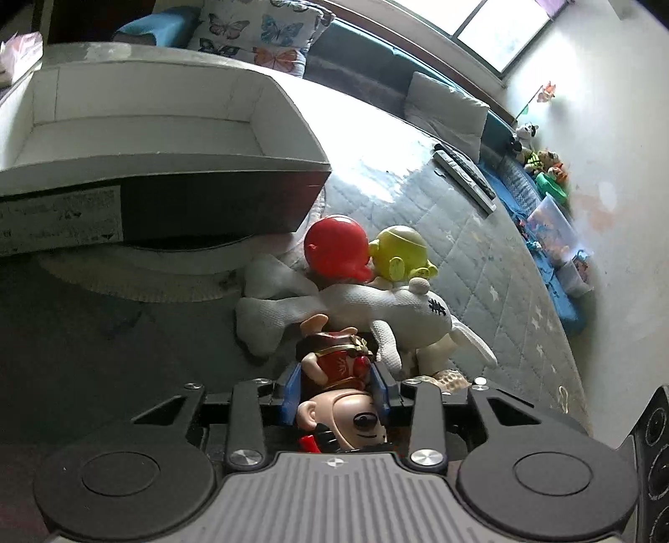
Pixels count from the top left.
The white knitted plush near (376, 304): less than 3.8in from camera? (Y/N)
N
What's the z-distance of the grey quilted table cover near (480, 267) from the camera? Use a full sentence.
In this image, the depth of the grey quilted table cover near (480, 267) is roughly 39.4cm.
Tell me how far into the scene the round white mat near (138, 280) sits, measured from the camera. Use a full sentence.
The distance from the camera to the round white mat near (138, 280) is 17.6cm.
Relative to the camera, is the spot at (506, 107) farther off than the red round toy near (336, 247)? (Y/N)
Y
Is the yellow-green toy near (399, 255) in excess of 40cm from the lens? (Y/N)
N
